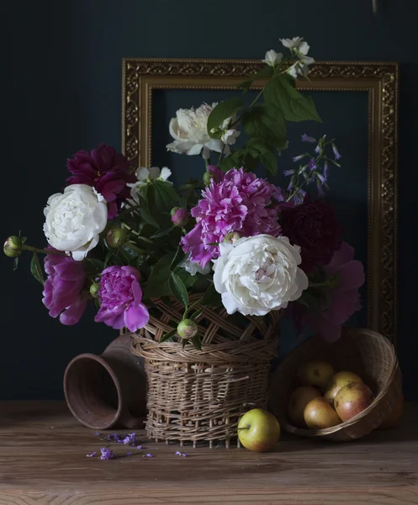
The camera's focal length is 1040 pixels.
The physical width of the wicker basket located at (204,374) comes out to 27 centimeters.
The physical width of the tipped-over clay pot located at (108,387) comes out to 15 centimeters.
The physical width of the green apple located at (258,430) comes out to 7 centimeters.
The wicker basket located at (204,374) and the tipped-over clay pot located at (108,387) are 33 centimeters apart.
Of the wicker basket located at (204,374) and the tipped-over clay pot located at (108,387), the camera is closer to the wicker basket.
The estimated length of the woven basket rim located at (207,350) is 24 centimeters.
